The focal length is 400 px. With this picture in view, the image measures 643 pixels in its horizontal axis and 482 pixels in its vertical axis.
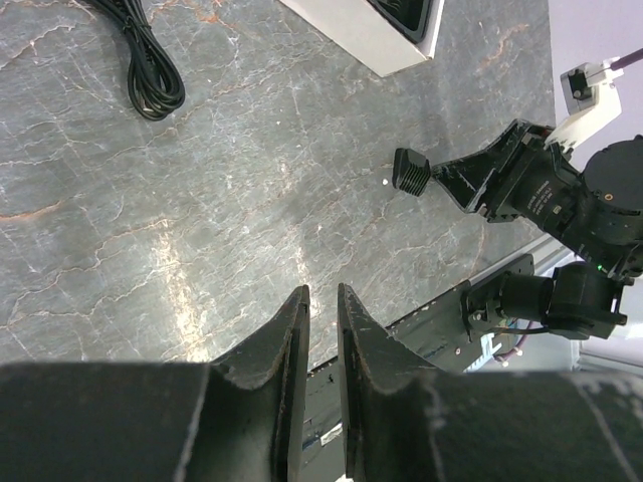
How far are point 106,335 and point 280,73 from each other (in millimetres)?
236

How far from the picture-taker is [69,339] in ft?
0.78

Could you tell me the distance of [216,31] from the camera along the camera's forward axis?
28.7cm

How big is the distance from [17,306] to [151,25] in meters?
0.19

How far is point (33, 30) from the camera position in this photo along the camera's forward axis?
0.22 m

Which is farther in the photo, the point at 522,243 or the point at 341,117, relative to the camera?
the point at 522,243

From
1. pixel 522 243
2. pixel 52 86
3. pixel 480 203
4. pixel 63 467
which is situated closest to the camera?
pixel 63 467

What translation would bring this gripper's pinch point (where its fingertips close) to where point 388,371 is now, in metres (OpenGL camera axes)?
(0.013, -0.006, 0.075)

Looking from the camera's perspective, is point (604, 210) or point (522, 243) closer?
point (604, 210)

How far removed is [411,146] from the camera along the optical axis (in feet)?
1.43

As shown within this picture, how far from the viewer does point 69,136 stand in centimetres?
23.2

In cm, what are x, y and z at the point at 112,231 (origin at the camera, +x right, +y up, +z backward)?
(-13.7, 0.7, -24.9)

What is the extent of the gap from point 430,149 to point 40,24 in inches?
14.50

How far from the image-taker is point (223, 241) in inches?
11.74

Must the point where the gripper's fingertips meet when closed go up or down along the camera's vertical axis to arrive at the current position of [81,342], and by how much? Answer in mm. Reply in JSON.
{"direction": "down", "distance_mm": 43}

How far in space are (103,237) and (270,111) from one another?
158 mm

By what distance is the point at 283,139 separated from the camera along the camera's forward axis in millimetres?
329

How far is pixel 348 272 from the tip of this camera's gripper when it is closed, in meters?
0.23

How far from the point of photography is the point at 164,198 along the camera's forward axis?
269 millimetres

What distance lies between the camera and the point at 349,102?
37.3cm

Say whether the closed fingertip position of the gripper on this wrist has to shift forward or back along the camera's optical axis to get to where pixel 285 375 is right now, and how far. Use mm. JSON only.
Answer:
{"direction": "back", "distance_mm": 73}

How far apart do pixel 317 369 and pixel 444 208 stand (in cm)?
24.9

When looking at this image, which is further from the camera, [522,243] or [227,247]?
[522,243]

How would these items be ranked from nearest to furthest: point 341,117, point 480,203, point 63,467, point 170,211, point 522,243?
point 63,467, point 170,211, point 341,117, point 480,203, point 522,243

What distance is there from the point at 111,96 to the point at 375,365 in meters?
0.25

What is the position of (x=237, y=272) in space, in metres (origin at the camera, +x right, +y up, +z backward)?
(-0.070, -0.023, -0.306)

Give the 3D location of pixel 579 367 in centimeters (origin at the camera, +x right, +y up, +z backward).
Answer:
(51.5, -25.5, -79.6)
